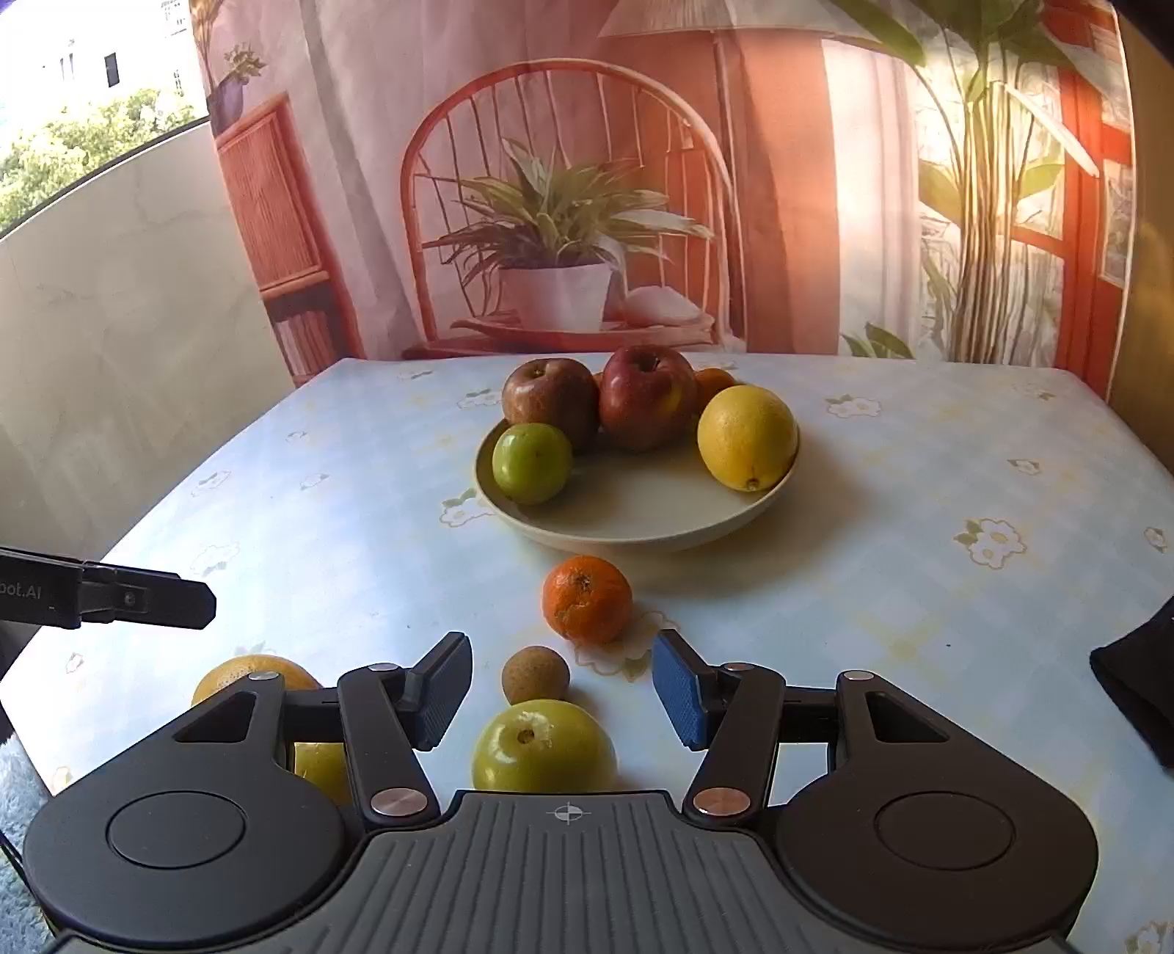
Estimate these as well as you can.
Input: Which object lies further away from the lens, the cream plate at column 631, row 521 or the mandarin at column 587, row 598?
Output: The cream plate.
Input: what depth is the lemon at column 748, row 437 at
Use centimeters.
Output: 26.6 centimeters.
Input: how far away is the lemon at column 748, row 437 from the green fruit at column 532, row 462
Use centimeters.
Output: 11.6 centimeters.
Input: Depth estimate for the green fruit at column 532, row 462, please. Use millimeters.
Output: 299 millimeters.
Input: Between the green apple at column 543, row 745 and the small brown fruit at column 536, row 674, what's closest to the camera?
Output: The green apple.
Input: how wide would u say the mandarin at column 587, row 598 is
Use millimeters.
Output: 41 millimeters.
